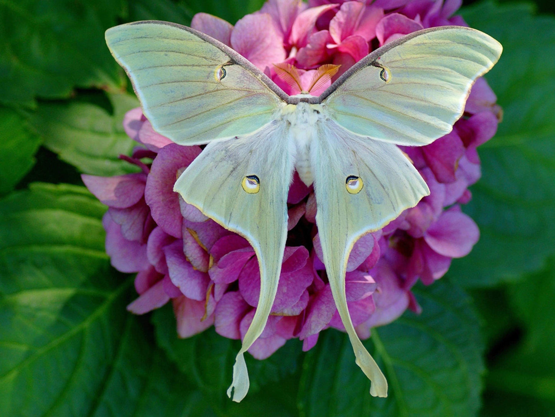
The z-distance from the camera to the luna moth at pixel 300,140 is 19.9cm.
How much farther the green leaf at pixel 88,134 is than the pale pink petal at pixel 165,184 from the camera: 5.4cm.
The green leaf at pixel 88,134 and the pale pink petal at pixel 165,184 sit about 6.5cm from each other.
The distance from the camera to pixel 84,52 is 26.1cm.
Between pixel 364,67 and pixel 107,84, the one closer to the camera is pixel 364,67.
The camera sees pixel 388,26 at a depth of 21.2cm.
